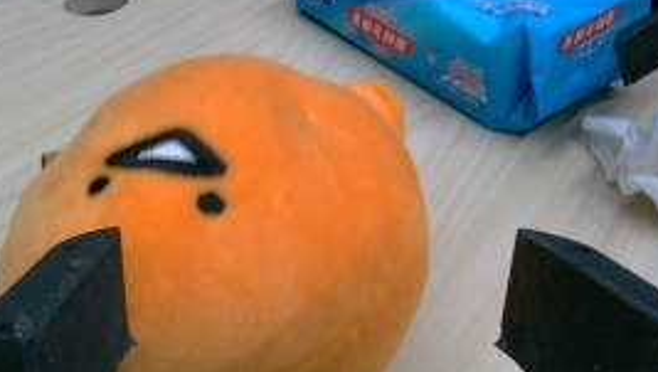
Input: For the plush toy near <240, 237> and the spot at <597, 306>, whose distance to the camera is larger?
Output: the plush toy near <240, 237>
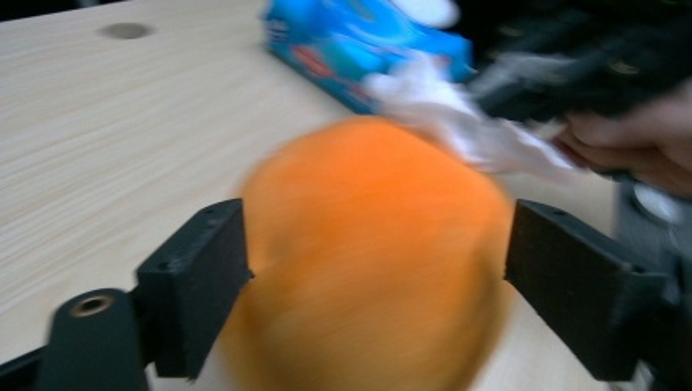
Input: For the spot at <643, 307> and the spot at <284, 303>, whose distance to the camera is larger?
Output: the spot at <284, 303>
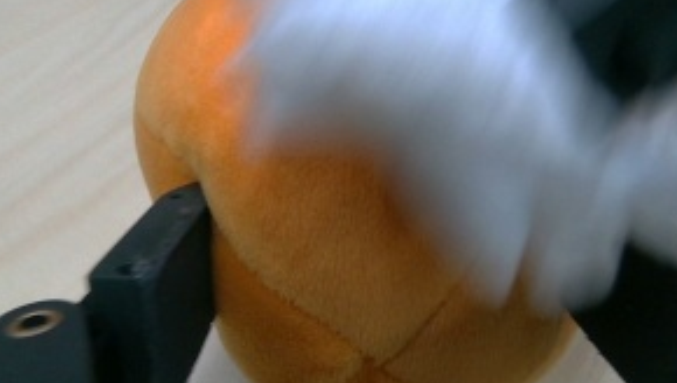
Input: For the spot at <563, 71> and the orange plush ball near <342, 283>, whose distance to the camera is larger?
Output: the orange plush ball near <342, 283>
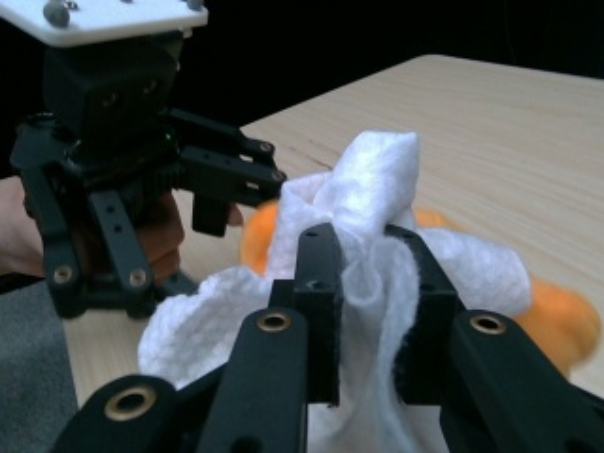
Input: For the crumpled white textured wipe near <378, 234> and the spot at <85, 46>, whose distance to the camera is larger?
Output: the spot at <85, 46>
